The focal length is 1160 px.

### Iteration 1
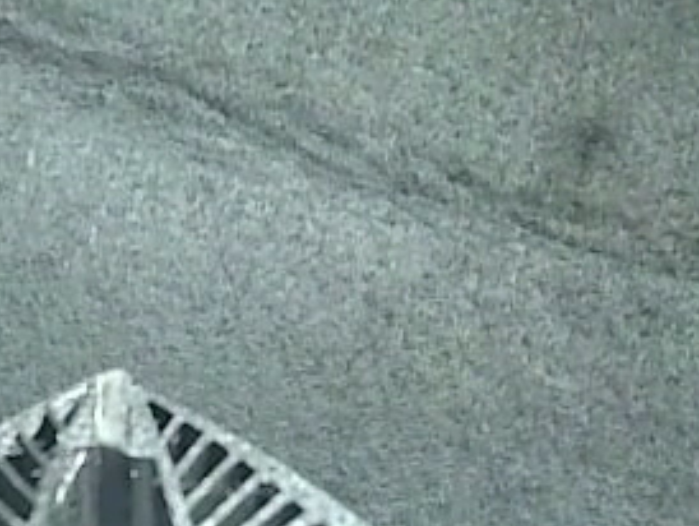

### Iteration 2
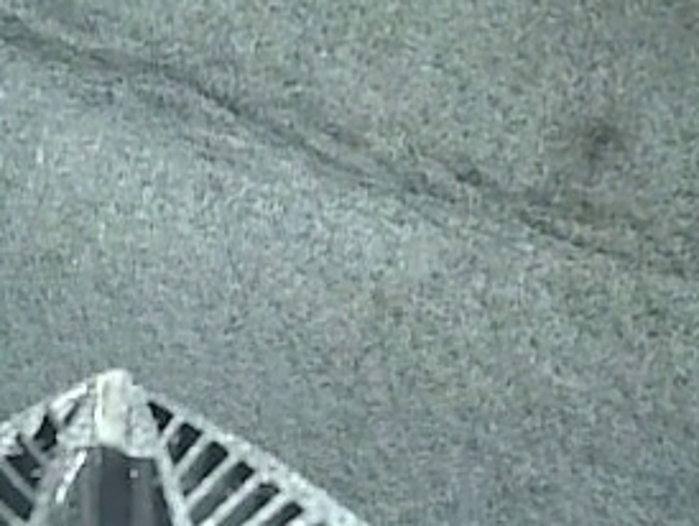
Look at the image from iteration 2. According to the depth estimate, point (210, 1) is nineteen centimetres from the camera.

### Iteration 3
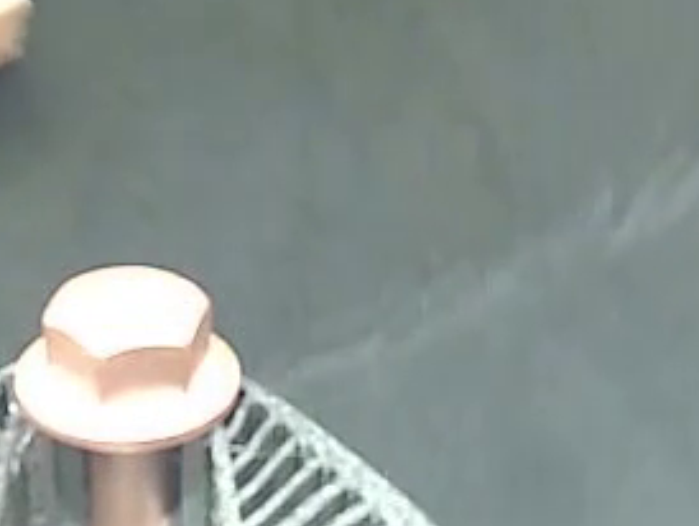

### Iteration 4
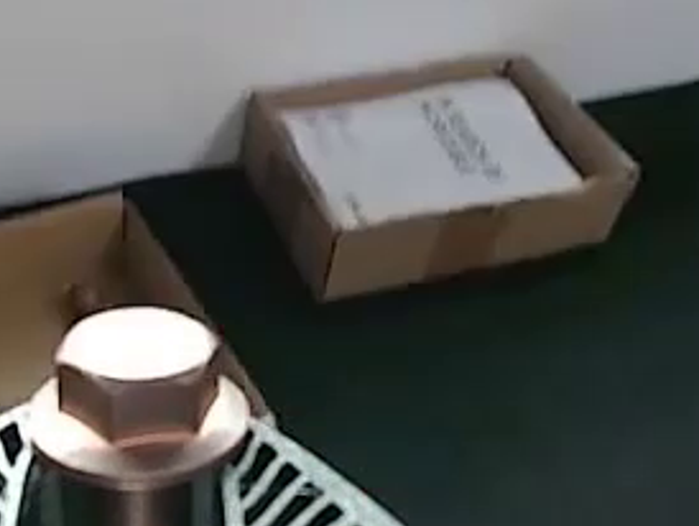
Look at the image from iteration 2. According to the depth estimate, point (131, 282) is seventeen centimetres from the camera.
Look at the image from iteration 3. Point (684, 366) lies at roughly thirty-three centimetres from the camera.
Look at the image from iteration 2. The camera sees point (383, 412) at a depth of seventeen centimetres.
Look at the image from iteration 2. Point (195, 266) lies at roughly seventeen centimetres from the camera.
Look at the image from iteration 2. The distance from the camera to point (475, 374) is eighteen centimetres.
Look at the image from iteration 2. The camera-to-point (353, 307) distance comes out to eighteen centimetres.
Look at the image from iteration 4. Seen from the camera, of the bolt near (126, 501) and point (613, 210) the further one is point (613, 210).
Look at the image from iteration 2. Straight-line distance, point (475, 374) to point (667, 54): eight centimetres.
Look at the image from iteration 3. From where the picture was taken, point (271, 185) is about twenty-nine centimetres away.
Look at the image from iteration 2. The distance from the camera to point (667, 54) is twenty-two centimetres.
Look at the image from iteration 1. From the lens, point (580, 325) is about nineteen centimetres away.
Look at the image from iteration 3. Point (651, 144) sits thirty-three centimetres from the camera.
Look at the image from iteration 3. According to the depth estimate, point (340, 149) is thirty centimetres from the camera.
